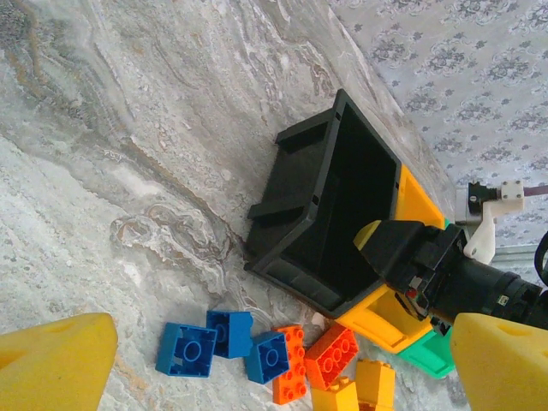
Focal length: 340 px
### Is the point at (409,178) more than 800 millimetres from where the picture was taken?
nope

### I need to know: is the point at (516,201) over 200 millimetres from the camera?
yep

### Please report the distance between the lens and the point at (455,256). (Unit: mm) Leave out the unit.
255

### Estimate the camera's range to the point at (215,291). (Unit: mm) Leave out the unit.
272

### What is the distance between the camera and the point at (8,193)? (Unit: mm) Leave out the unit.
189

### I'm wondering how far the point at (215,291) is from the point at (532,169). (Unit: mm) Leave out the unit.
658

